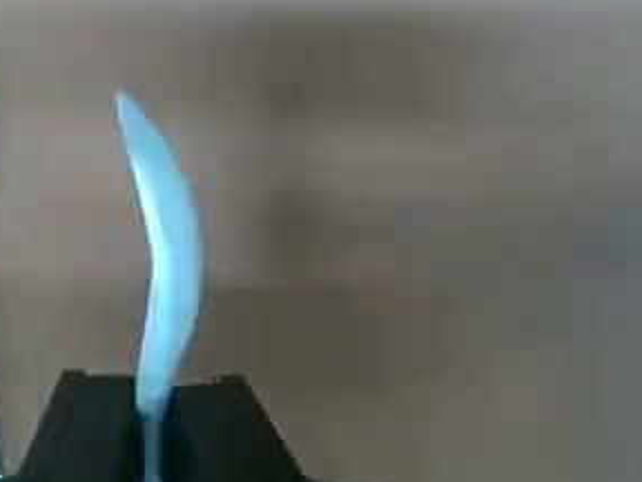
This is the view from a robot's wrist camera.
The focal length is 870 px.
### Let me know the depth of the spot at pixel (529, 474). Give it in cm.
25.7 cm.

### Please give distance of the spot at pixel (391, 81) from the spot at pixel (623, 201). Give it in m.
0.068 m.

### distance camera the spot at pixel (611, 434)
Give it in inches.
10.0 in.

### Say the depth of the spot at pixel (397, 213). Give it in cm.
23.7 cm.

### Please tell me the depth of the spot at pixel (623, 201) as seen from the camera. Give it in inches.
9.2 in.

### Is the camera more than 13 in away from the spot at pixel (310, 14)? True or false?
False.

